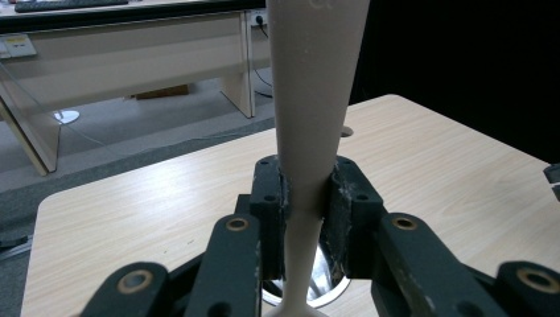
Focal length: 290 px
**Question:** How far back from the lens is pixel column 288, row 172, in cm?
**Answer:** 9.0

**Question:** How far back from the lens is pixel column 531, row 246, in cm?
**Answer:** 37.8

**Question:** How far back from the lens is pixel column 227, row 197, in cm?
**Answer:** 44.9

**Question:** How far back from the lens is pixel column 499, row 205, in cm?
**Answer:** 43.8

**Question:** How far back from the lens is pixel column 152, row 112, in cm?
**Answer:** 187.0

